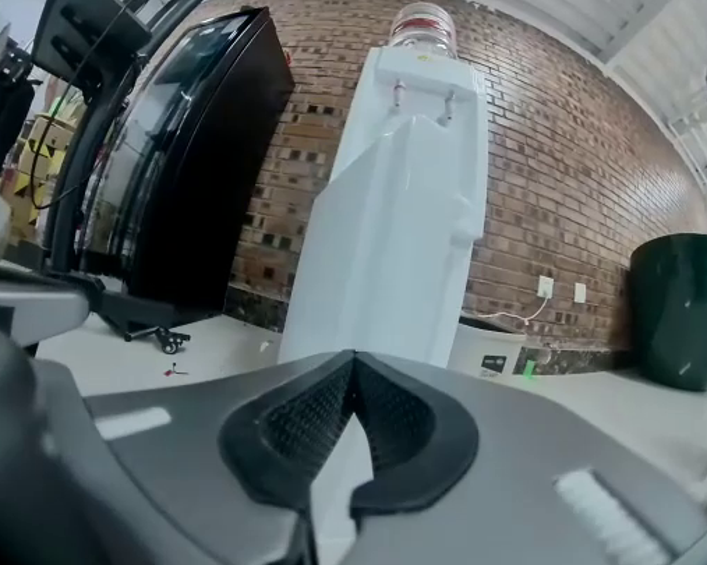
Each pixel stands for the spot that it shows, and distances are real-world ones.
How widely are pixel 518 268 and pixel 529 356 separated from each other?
36.8cm

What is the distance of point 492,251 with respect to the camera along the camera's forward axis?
0.720 meters

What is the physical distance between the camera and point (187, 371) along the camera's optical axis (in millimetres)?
370

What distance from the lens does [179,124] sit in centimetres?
31.8

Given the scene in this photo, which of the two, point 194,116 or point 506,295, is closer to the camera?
point 194,116

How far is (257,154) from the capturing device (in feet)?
2.132

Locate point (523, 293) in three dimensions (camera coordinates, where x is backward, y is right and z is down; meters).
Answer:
(-0.722, 0.688, 0.065)

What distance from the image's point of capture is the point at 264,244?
2.469 feet

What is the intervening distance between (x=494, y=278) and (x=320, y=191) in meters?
0.748

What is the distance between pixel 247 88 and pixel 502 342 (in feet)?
3.187

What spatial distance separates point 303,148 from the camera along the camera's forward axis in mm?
721

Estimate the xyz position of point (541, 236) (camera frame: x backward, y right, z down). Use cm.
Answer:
(-70.4, 80.7, -17.1)

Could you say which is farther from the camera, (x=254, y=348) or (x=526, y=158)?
(x=526, y=158)

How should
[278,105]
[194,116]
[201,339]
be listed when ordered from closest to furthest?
[194,116]
[201,339]
[278,105]

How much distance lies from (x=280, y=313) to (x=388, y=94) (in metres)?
0.743

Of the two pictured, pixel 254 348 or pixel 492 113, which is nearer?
pixel 254 348

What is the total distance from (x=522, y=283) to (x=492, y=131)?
26.69 inches

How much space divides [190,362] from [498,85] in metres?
1.636

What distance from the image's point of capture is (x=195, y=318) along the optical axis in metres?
0.592

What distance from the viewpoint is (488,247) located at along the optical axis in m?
0.719

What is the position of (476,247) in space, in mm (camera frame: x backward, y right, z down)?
(-721, 466, -122)

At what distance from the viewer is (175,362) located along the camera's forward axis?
0.377m

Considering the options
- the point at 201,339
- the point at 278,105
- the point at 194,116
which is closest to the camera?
the point at 194,116
